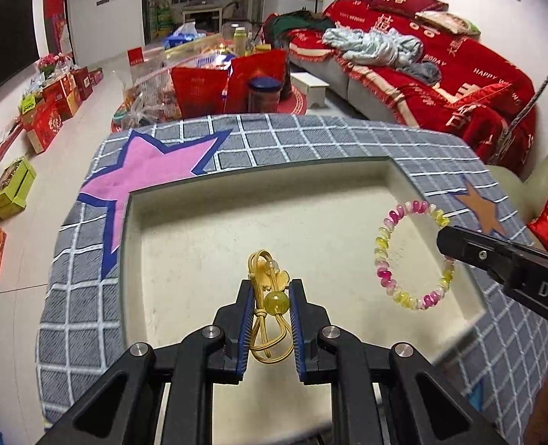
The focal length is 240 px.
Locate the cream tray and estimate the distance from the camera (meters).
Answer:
(385, 178), 0.267 meters

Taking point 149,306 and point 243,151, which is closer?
point 149,306

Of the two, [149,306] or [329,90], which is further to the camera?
[329,90]

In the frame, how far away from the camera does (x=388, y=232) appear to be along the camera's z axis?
141 mm

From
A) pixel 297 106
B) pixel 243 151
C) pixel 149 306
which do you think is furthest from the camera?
pixel 297 106

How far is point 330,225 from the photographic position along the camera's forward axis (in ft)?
0.729

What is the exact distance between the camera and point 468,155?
0.387 m

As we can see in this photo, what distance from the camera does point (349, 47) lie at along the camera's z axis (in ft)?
3.790

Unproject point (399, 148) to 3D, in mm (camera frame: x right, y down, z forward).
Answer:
(207, -123, 340)

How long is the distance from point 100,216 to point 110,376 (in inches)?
8.48

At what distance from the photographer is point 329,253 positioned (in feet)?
0.668

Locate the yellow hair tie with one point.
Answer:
(270,301)

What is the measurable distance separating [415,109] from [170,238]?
1.152 meters

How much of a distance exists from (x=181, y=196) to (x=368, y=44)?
4.911 feet

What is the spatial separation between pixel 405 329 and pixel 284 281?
0.126 m

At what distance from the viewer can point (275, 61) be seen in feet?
1.968

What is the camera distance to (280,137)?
0.318m

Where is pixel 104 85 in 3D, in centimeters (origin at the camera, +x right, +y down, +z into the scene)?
(-198.0, -161.2, 189.4)

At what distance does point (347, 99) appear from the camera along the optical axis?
1.385m
